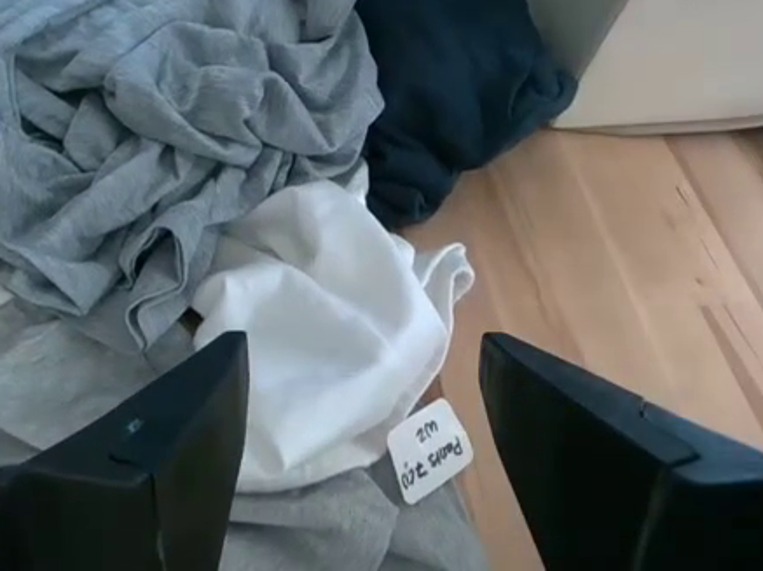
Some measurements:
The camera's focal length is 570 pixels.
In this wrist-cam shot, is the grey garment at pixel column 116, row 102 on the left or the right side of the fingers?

Left

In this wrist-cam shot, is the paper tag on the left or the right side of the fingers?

Right

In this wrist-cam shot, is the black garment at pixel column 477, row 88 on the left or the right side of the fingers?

Right

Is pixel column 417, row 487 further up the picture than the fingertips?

No

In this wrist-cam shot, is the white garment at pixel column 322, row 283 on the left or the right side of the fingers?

Left

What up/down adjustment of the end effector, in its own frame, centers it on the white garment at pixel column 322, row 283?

Down 45 mm

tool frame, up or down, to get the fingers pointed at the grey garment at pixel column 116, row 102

Up

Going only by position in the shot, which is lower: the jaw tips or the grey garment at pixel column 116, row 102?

The jaw tips

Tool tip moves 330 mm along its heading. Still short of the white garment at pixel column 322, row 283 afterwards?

No

